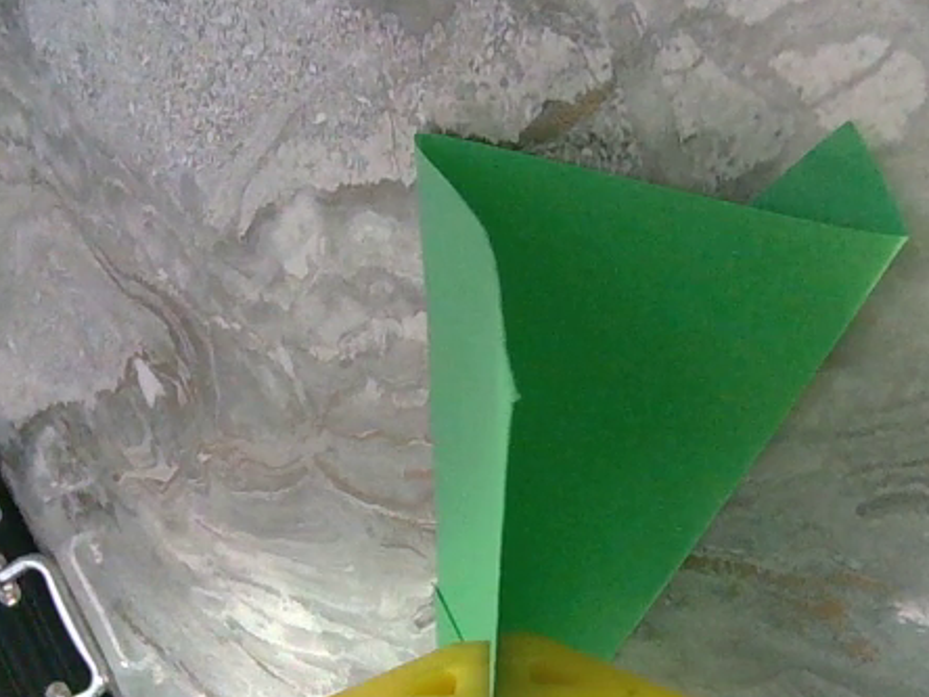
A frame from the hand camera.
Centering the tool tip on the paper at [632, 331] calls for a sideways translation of 0.6 inches right.
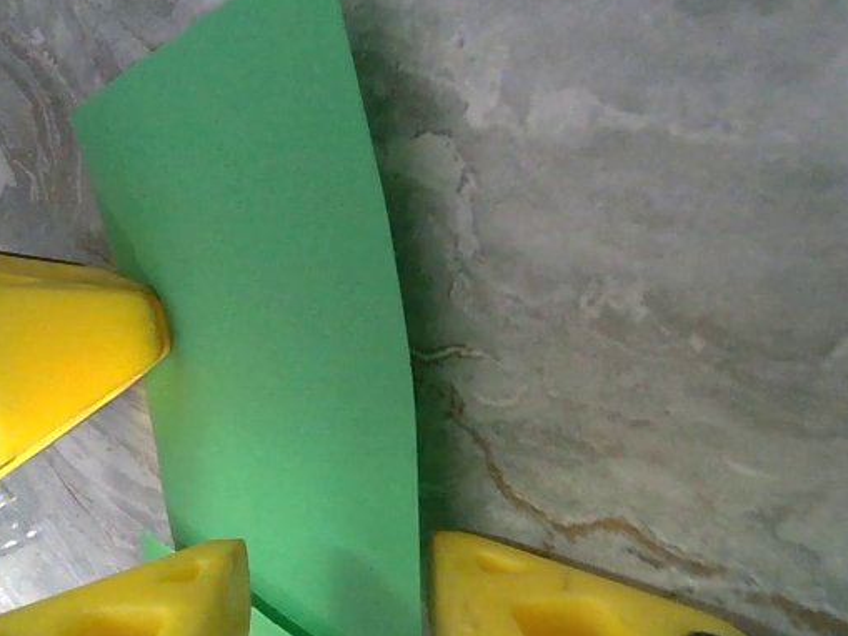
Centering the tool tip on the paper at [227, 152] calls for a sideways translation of 0.7 inches left.
